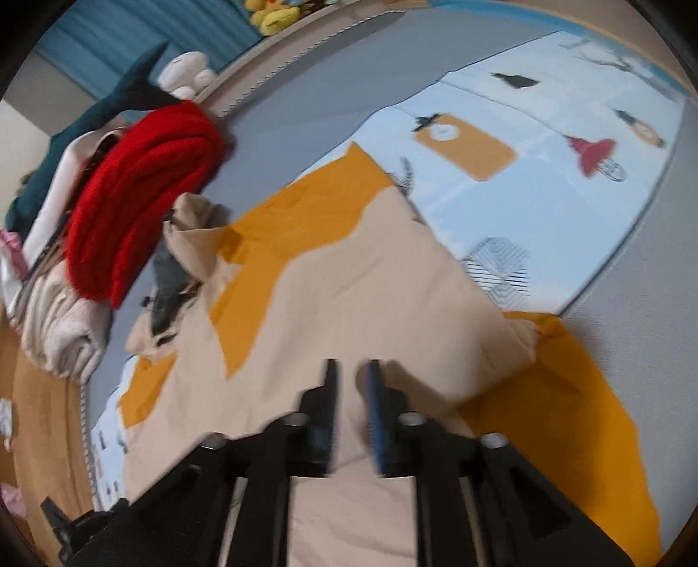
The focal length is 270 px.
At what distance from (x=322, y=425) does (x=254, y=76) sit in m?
1.106

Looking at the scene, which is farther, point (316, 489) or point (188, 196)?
point (188, 196)

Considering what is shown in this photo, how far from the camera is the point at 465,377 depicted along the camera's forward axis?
13.0 cm

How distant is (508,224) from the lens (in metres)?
0.179

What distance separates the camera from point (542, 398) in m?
0.122

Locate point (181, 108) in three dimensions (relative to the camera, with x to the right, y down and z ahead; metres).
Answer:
(-0.451, -0.504, 0.485)

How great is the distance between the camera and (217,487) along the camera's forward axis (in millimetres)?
50

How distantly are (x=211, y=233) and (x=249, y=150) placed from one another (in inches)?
10.78

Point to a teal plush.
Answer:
[109, 109]

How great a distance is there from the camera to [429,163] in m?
0.236

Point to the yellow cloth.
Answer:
(567, 415)

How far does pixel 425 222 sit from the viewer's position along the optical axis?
0.711 ft

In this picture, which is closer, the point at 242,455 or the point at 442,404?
the point at 242,455

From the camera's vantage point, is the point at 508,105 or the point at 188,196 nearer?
the point at 508,105

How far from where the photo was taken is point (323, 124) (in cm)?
36.0

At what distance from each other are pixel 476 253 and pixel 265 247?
20.9 centimetres

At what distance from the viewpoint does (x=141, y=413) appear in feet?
0.958

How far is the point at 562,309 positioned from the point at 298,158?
1.208ft

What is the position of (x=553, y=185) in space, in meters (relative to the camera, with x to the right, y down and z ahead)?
(0.175, -0.095, 0.167)
